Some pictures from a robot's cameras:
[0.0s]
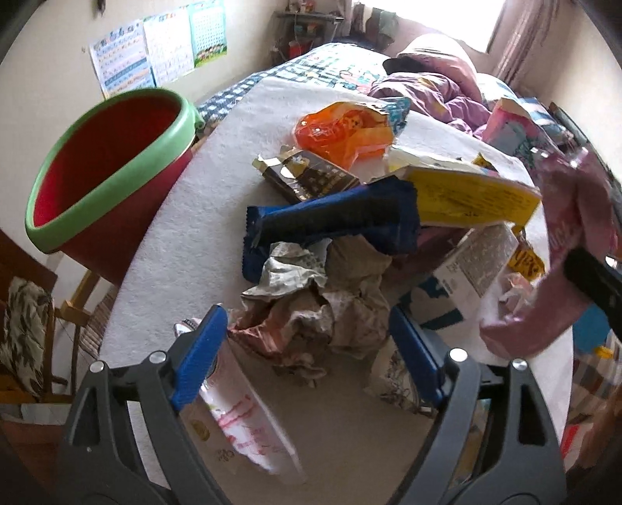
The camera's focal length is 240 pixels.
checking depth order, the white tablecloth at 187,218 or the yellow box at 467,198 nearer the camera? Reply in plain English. It looks like the yellow box is nearer.
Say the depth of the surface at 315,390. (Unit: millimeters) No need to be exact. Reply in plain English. It's roughly 132 mm from the lens.
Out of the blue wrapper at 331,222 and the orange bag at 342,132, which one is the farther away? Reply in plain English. The farther one is the orange bag.
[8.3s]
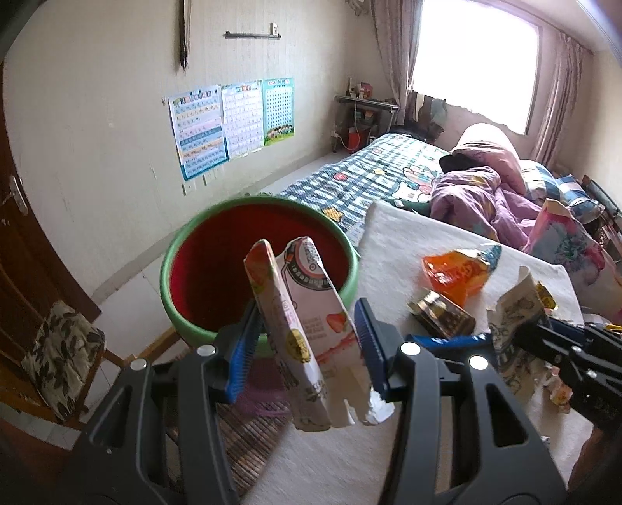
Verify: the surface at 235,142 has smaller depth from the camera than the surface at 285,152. yes
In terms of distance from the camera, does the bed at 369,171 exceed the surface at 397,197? yes
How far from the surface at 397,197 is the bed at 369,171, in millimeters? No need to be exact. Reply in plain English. That's roughly 285 mm.
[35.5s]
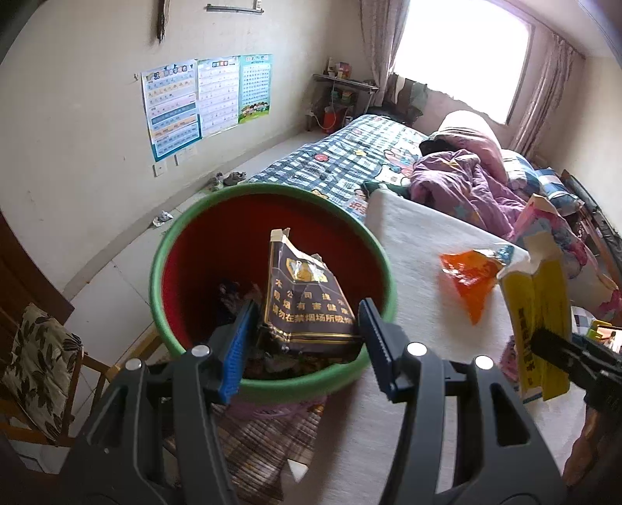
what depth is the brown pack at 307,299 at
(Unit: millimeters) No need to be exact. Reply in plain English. About 115 mm.
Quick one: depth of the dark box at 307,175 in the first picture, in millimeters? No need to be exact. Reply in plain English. Roughly 186 mm from the viewpoint.
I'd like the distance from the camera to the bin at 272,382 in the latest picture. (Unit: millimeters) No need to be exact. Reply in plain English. The bin at 272,382 in the latest picture sits about 137 mm away.
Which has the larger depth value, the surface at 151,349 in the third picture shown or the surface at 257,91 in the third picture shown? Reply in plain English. It's the surface at 257,91 in the third picture shown.
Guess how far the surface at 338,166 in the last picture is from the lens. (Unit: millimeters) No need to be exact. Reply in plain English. Estimated at 1124 mm.
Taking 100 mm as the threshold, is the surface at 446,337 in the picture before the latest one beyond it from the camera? yes
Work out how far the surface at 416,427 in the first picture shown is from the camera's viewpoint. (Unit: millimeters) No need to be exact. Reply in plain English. 120 mm from the camera.
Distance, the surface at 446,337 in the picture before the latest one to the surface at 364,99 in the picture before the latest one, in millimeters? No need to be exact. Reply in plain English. Best guess: 2777 mm.
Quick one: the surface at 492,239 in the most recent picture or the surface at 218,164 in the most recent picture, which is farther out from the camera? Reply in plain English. Looks like the surface at 218,164 in the most recent picture.
